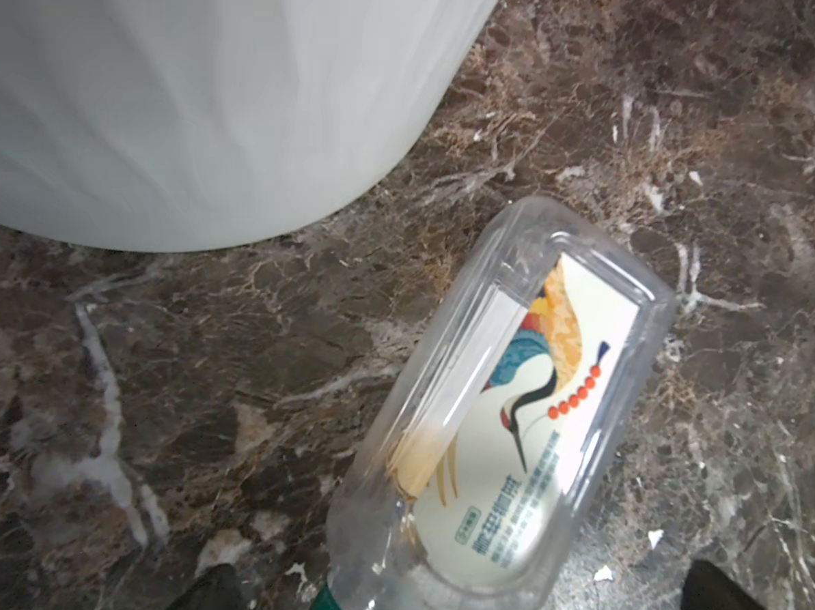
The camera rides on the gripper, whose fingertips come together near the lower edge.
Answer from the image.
Query: remaining end effector advance to the bottle at (487, 447)?
Result: 24 millimetres
Query: Which way is the bottle at (487, 447) from the fingertips, left or right, and how far?
Result: 8 millimetres right
